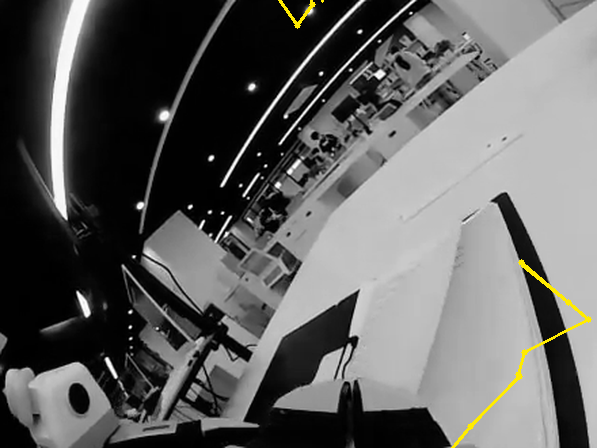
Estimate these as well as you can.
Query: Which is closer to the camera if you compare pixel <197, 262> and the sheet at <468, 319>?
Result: Should be the sheet at <468, 319>.
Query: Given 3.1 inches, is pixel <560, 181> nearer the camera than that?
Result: no
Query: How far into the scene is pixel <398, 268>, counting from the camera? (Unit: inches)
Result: The camera is 13.5 inches from pixel <398, 268>.
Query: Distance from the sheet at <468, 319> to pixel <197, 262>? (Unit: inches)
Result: Estimated: 189.7 inches.
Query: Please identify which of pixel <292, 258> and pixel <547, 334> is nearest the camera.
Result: pixel <547, 334>
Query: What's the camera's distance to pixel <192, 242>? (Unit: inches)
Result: Somewhere near 189.3 inches.
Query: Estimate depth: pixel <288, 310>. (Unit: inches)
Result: 26.8 inches, roughly.
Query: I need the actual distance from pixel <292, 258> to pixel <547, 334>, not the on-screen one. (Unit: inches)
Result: About 130.2 inches.
